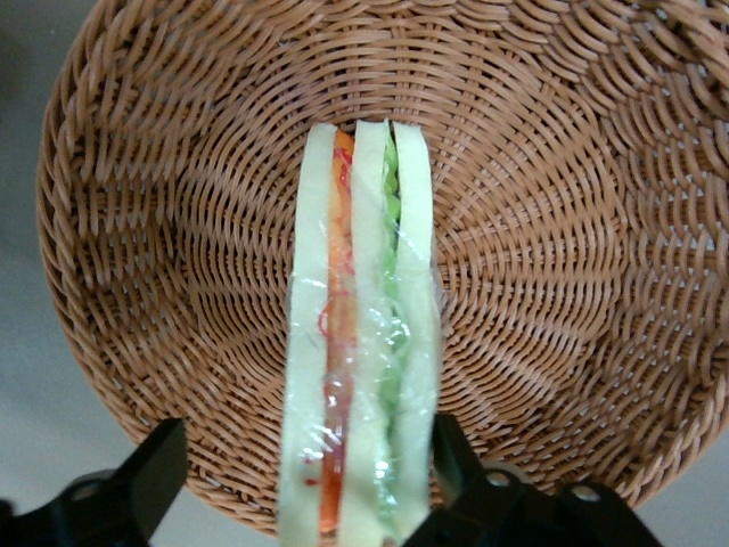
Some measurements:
At what distance from the camera does the spot at x=450, y=271 appear? Give it in cm. Around 21.4 centimetres.
Which is closer: the sandwich near x=362, y=342, the spot at x=564, y=160? The sandwich near x=362, y=342.
Which is the more faraway one, the spot at x=108, y=120 or the spot at x=270, y=227? The spot at x=270, y=227.
Where along the depth axis is the spot at x=616, y=397, counting from the camera? Give it in cm. Around 20.5 centimetres.
